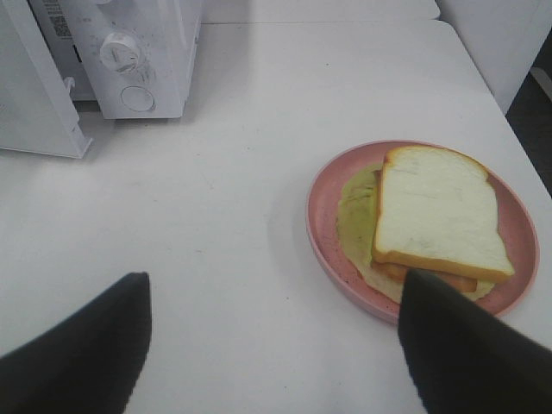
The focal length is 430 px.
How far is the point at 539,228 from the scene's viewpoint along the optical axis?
436 millimetres

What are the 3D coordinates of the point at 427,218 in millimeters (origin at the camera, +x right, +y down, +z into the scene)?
(132, 24, 378)

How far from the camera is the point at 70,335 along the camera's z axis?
84 millimetres

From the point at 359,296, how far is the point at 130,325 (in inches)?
11.15

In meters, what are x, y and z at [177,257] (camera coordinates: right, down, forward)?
(-0.094, 0.064, 0.412)

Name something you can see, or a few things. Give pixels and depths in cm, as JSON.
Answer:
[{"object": "pink plate", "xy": [323, 224], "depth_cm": 42.9}, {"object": "white table", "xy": [241, 224], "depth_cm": 43.6}]

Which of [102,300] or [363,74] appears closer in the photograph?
[102,300]

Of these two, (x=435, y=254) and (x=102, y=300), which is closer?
(x=102, y=300)

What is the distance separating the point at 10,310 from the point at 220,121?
296 millimetres

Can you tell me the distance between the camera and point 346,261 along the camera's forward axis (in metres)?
0.395

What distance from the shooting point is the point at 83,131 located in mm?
523

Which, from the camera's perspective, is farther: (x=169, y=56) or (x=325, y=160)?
(x=325, y=160)

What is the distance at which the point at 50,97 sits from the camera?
42.0cm

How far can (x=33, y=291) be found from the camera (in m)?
0.389

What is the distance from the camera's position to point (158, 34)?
1.413 ft

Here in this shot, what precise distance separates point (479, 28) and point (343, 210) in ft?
1.230

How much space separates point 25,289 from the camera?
390 millimetres

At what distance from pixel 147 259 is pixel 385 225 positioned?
223 mm
